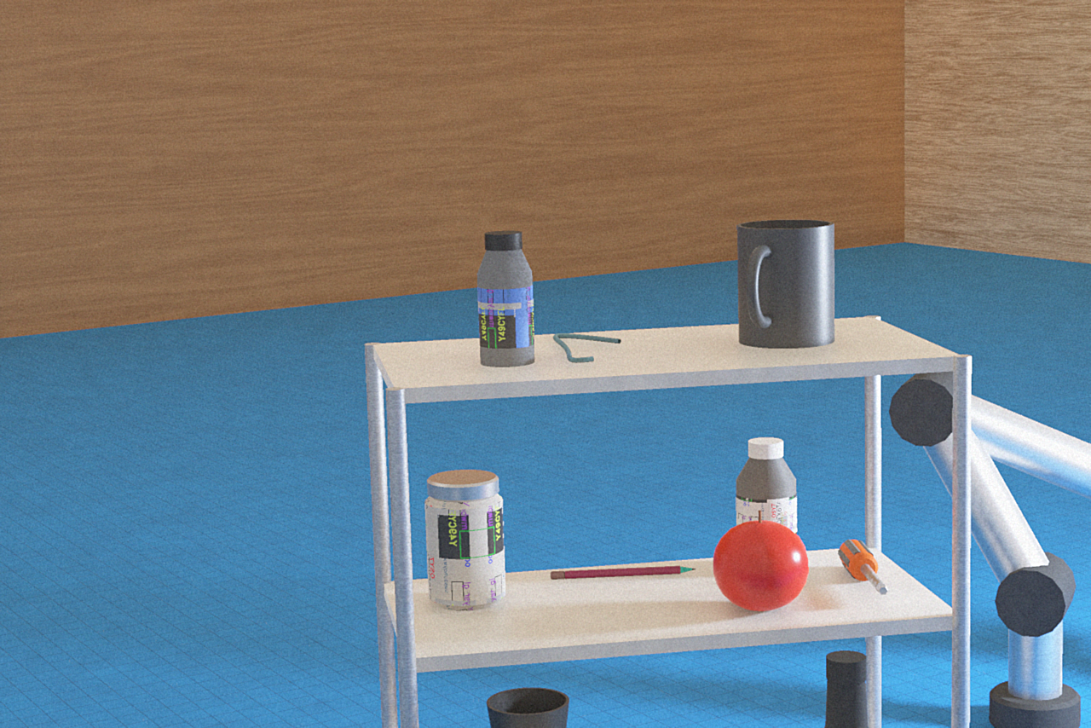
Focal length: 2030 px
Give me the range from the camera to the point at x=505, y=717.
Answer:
185 cm
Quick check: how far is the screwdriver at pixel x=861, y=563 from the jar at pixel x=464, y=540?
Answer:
34 cm
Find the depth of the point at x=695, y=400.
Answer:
378 cm
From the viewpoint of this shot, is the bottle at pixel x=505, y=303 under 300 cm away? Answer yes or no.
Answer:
Yes
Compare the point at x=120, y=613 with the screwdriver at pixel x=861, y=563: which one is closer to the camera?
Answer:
The screwdriver at pixel x=861, y=563
